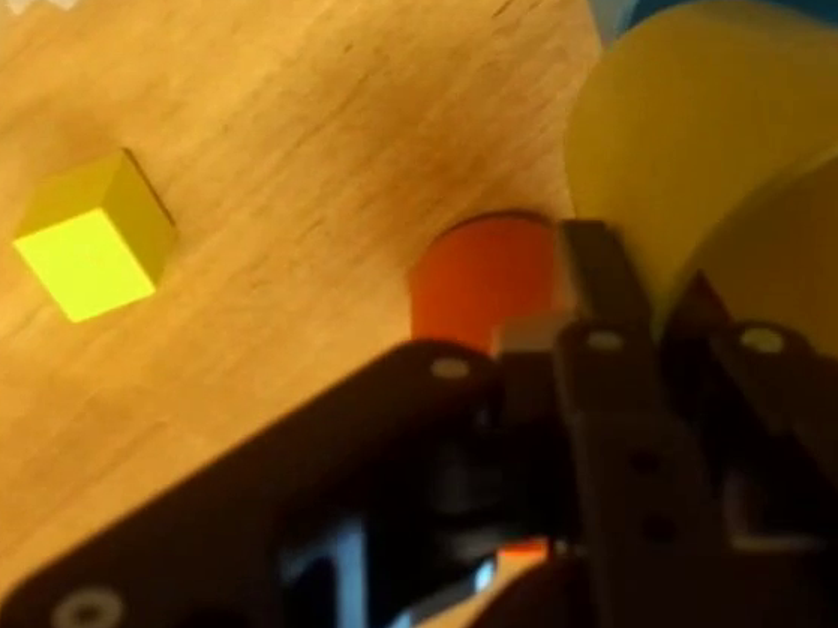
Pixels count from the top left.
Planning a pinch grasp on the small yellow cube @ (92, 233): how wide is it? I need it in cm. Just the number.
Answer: 4.0
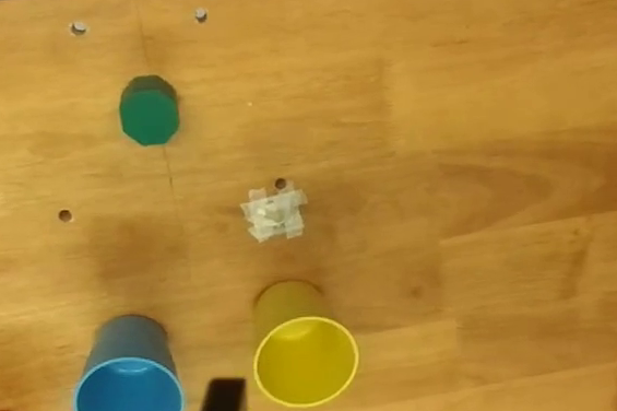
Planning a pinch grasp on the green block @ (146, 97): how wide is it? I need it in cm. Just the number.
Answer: 3.7
